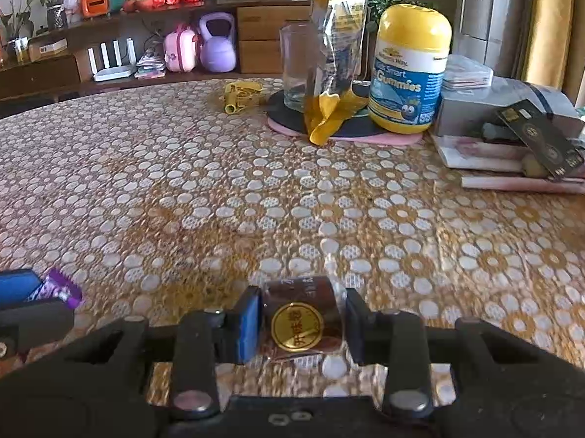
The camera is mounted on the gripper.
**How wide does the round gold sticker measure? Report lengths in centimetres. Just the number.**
1.7

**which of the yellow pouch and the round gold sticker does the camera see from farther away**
yellow pouch

